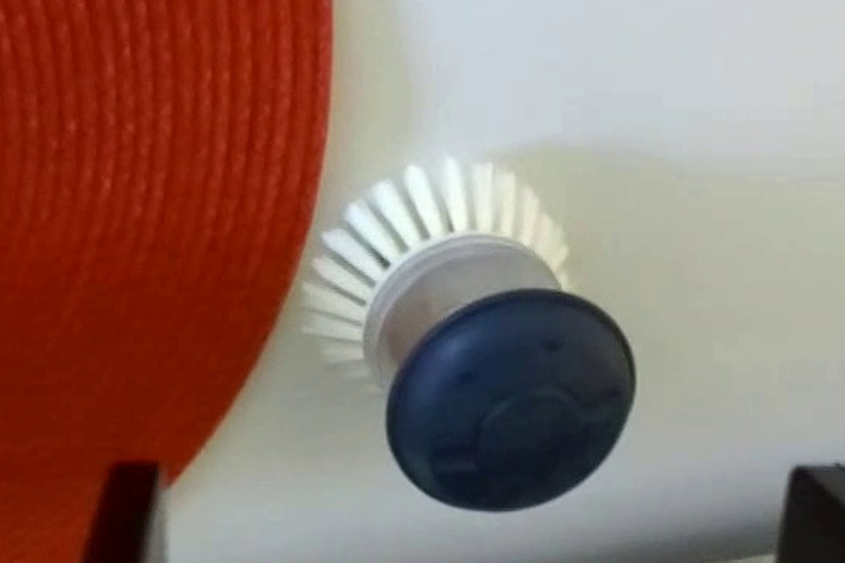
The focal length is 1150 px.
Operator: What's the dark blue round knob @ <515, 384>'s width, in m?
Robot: Something like 0.054 m.
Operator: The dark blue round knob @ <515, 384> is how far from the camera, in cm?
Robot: It's roughly 25.0 cm from the lens.
